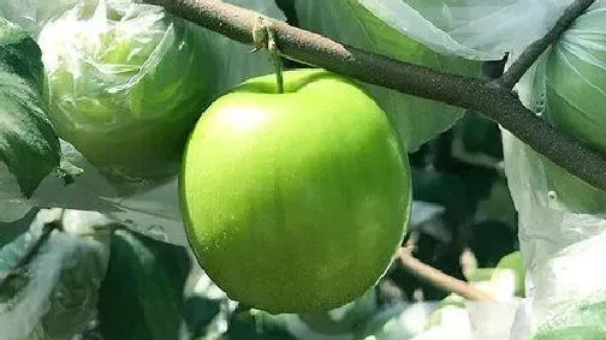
Give me the depth of the thin twig at (x=566, y=21). I need it in metres. Roughly is fine.

0.45 m

In this picture, how far from the camera is the fruit stem at (x=271, y=46) (metres)? Roughly is fine.

0.41 m

How far would I have to move to get from the thin twig at (x=566, y=21) to the fruit stem at (x=271, y=46) in a straight line (metres)? Roughly is fine.

0.09 m

I need the actual distance from the green apple at (x=296, y=192) to pixel (x=149, y=19), not the on-screen one. I need it in metres. Roughly is fine.

0.09 m

Compare pixel (x=149, y=19) with the green apple at (x=296, y=192): which one is closer to the camera?

the green apple at (x=296, y=192)

From this vantage point, how far off is pixel (x=250, y=207) (metres)? Roughly is fine.

0.39 m

